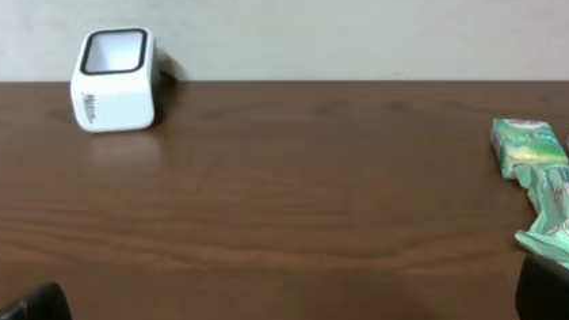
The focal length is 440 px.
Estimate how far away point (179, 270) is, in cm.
32.6
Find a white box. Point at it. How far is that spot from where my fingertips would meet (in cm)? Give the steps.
Where the fingertips would meet: at (278, 310), depth ≈ 9.5 cm
White box: at (114, 79), depth ≈ 47.8 cm
Forward = object depth − fingertip depth = 47.8 − 9.5 = 38.3 cm
Right of the fingertips ≈ -17.9 cm
Down from the fingertips ≈ -11.0 cm
Total distance = √(forward² + right² + down²) = √(38.3² + (-17.9)² + (-11.0)²) = 43.7 cm
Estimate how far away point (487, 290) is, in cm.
30.0
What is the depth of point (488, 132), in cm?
48.1
